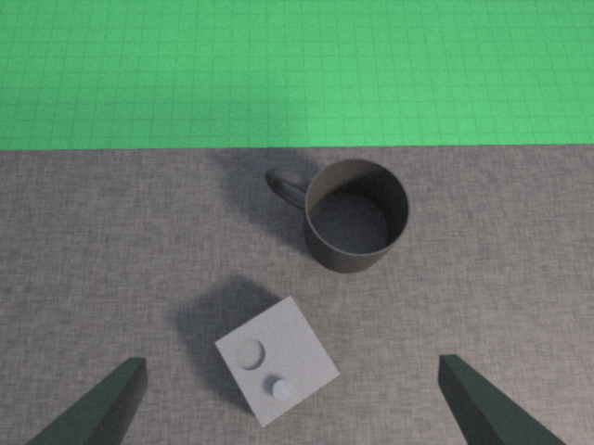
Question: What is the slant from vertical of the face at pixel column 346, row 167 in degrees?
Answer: 0

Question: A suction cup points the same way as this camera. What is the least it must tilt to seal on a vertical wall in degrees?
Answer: 71

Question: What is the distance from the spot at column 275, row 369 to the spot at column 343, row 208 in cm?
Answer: 14.2

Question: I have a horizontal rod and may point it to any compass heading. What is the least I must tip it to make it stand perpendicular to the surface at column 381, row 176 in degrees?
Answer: 0

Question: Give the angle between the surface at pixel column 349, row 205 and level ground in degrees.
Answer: 0

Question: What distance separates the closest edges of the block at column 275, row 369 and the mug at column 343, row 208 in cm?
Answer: 3.8

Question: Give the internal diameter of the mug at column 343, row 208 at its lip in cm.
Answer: 7.1

